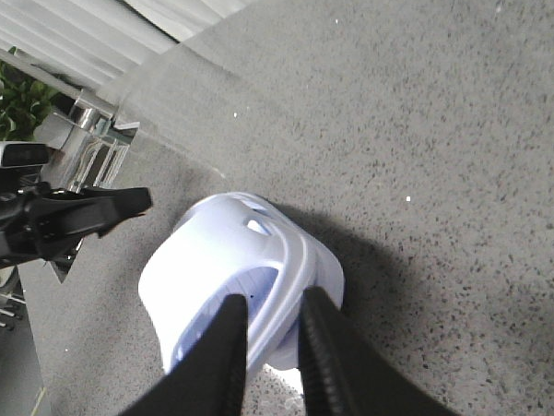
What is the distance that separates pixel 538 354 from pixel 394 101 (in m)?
0.194

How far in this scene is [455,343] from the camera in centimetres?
21.8

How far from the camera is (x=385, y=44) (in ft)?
1.188

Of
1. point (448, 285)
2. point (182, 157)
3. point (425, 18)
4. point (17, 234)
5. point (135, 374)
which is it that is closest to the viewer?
point (448, 285)

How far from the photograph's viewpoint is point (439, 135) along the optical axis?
11.00 inches

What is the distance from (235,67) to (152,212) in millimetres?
229

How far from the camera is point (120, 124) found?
1050mm

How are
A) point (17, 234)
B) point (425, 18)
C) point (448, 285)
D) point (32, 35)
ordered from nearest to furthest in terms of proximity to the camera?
point (448, 285)
point (425, 18)
point (17, 234)
point (32, 35)

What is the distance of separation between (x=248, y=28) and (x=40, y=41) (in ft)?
3.295

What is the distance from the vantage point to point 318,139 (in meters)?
0.381

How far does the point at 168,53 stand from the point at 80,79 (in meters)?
0.750

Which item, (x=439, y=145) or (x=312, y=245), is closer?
(x=312, y=245)

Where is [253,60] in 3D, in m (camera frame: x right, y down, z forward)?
(-0.030, -0.188, 0.572)

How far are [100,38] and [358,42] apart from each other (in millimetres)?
891

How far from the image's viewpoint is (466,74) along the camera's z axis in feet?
0.927

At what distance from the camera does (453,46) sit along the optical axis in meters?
0.302

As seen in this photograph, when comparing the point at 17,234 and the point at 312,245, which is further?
the point at 17,234

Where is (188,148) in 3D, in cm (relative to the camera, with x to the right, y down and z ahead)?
(-12.3, -8.2, 62.4)

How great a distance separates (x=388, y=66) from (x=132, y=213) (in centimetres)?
25.7

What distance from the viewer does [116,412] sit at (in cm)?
46.1

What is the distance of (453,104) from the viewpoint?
0.280 metres

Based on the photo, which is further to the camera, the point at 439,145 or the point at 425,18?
the point at 425,18

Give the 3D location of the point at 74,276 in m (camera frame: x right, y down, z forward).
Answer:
(-0.361, 0.121, 0.808)
